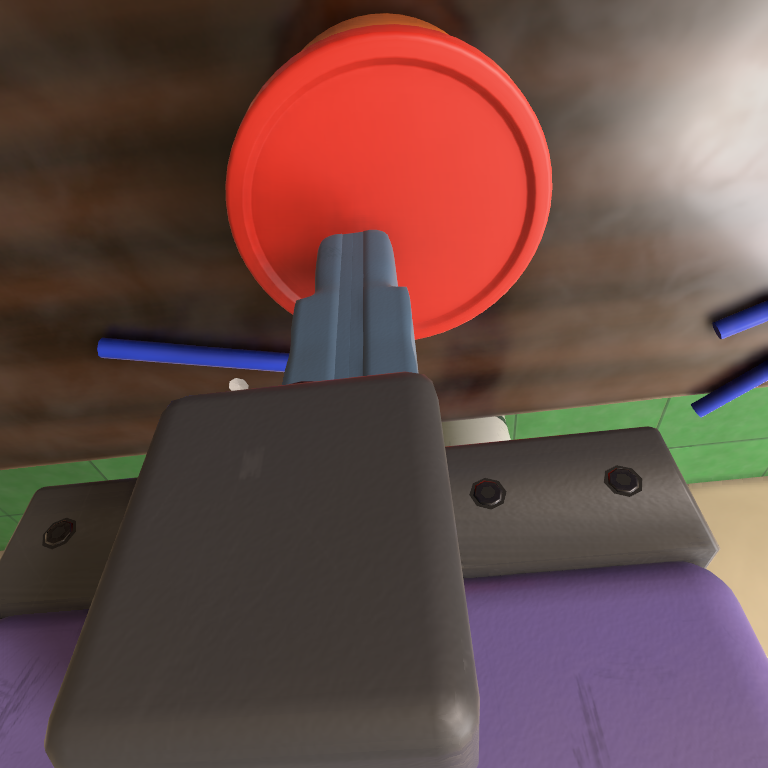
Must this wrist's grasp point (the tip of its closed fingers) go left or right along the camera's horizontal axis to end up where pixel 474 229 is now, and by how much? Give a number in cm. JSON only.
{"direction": "right", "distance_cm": 3.5}

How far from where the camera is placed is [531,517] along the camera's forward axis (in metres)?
0.07

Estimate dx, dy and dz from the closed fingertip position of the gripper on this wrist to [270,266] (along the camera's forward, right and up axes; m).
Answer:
(0.011, -0.030, 0.005)

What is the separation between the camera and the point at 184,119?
187 millimetres

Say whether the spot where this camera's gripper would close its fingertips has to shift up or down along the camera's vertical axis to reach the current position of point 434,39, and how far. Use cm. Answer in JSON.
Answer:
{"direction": "up", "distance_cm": 4.9}

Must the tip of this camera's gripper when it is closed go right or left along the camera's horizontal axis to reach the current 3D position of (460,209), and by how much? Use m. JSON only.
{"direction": "right", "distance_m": 0.030}

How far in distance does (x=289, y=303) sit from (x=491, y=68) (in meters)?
0.09

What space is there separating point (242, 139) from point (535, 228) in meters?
0.09

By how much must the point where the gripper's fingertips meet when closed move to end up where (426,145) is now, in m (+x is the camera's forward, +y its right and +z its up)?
(-0.014, 0.019, 0.032)

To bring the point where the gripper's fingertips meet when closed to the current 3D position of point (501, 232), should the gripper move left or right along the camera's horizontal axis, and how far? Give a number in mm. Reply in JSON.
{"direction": "right", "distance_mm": 43}

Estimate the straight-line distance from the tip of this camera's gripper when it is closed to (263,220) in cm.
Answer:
3.3

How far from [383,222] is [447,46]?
0.159 feet

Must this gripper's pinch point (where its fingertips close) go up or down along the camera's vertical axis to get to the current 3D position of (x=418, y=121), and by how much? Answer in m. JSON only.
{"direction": "up", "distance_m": 0.036}

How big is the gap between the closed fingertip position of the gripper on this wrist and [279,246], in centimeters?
2.8

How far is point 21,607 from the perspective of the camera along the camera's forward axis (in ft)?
0.22

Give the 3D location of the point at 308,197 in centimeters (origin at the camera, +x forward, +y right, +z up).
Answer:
(15.0, -2.2, 5.4)

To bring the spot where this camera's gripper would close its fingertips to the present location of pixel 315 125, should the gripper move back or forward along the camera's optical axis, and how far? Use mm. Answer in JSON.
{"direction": "back", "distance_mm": 18}

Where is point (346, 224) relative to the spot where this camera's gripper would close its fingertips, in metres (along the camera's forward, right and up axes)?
(0.002, -0.004, 0.015)

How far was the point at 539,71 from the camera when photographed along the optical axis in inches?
7.06

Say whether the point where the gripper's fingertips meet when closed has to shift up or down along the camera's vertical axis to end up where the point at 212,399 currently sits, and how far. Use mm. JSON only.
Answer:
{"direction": "down", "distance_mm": 35}
